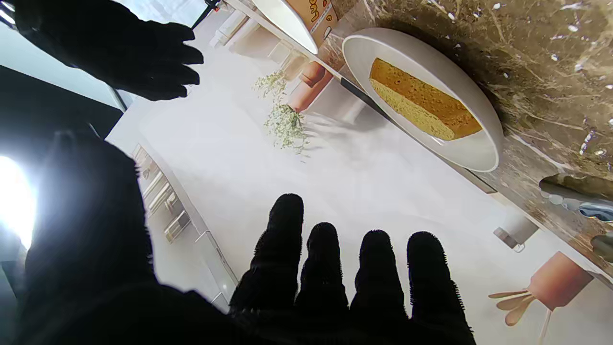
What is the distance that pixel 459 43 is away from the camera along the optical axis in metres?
0.234

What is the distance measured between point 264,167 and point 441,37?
0.660m

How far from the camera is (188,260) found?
0.850 m

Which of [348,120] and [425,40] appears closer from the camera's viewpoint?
[425,40]

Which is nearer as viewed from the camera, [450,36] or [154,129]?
[450,36]

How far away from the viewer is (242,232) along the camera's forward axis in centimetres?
80.7

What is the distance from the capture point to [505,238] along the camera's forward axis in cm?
55.7

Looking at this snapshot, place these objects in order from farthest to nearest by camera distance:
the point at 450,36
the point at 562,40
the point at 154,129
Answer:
the point at 154,129 → the point at 450,36 → the point at 562,40

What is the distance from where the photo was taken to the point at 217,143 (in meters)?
0.922

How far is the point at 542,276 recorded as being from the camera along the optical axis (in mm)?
519

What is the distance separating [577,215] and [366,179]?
16.79 inches

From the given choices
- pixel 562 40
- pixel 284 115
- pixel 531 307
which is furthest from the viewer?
pixel 284 115

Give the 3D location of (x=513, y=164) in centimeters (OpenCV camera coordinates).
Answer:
(27.3, -1.7, 34.9)

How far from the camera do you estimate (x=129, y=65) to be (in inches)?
9.12

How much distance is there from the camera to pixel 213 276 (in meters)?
0.796

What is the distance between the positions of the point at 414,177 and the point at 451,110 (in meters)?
0.377

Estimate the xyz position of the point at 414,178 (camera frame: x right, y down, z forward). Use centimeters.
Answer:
(26.4, 0.4, 66.0)

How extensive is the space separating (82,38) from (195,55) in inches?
3.51

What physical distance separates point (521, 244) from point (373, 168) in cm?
35.9

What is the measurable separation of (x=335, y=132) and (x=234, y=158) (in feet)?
1.164

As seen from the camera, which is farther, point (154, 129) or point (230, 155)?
point (154, 129)

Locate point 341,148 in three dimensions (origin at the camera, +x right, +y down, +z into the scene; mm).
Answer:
(91, -81, 754)

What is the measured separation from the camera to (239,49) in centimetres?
97.5
